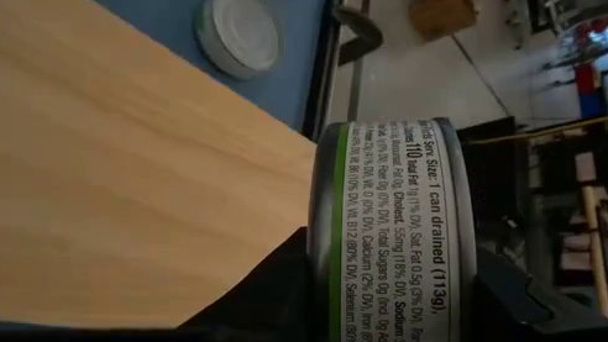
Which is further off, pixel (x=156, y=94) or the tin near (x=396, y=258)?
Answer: pixel (x=156, y=94)
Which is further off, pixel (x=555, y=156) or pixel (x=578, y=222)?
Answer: pixel (x=555, y=156)
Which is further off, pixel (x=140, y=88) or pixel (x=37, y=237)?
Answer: pixel (x=140, y=88)
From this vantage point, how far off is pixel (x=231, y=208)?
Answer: 0.321 m
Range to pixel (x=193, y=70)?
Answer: 0.317 m
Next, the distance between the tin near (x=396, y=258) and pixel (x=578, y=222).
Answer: 2.679 m
